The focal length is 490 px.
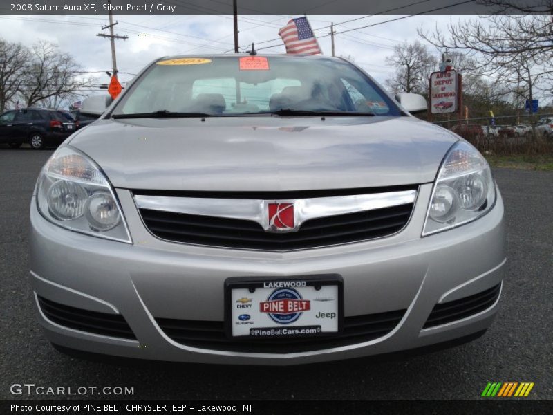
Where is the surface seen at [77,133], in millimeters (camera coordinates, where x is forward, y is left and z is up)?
(2047, 835, 308)

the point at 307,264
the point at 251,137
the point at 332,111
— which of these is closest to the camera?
the point at 307,264

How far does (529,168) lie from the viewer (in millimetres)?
10602

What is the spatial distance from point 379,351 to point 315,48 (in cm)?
1154

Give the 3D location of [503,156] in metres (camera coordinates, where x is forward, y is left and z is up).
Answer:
(12.91, -5.99, 1.34)

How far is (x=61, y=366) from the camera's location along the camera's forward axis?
78.8 inches

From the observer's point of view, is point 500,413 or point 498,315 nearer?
point 500,413

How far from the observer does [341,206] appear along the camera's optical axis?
1.53 metres

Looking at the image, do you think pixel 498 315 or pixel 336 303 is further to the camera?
pixel 498 315

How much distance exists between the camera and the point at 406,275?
1.49 metres

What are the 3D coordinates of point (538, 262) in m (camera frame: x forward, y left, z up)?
(3.47, -1.86, -0.39)

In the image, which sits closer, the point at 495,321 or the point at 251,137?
the point at 251,137

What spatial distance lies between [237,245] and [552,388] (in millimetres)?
1324

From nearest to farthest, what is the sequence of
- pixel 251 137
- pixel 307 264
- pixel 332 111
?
pixel 307 264 → pixel 251 137 → pixel 332 111

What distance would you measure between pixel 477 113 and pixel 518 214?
3680cm

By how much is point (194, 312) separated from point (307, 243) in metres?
0.40

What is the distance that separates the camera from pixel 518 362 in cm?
204

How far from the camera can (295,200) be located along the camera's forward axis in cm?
152

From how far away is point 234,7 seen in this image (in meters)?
22.4

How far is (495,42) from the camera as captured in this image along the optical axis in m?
14.3

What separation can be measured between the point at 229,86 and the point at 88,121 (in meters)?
17.6

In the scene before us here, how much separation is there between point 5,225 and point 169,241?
4117 mm

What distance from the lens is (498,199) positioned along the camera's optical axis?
6.05 feet
